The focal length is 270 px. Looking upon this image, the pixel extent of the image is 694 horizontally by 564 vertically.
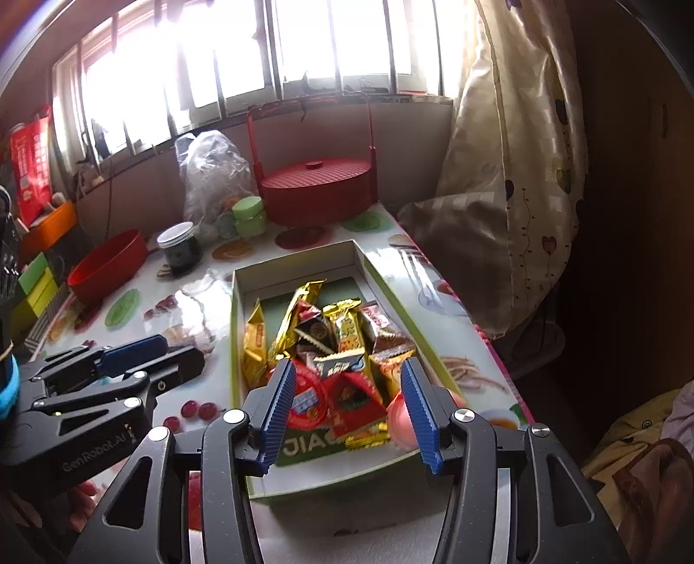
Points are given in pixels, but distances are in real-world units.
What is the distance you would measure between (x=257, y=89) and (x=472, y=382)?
72.9 cm

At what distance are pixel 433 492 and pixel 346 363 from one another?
0.111 metres

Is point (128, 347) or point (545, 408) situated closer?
point (128, 347)

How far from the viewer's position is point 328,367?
18.0cm

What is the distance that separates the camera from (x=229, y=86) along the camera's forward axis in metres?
0.467

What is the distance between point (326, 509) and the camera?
0.133 metres

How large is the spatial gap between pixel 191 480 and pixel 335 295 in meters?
0.235

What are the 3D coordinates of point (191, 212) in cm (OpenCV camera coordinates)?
(-28.8, -15.4, 41.9)

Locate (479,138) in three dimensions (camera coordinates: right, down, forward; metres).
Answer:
(0.329, -0.386, 0.516)

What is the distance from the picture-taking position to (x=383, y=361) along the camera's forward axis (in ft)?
0.651

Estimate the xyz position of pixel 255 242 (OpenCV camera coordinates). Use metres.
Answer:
(-0.152, -0.089, 0.424)

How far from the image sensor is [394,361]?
0.196 m

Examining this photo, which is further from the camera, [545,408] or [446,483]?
[545,408]

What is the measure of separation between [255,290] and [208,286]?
8.6cm

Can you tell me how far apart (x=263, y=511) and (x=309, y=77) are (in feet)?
2.608

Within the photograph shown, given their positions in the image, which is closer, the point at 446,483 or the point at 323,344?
the point at 446,483

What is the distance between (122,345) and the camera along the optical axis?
130 millimetres

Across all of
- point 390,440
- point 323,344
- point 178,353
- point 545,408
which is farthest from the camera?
point 545,408

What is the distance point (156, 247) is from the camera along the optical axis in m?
0.486

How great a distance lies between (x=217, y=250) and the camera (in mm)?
418

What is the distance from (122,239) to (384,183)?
0.688m

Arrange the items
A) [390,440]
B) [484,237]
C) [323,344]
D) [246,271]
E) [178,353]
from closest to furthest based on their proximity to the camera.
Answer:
[178,353] < [390,440] < [323,344] < [246,271] < [484,237]

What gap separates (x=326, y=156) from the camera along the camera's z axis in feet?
1.893
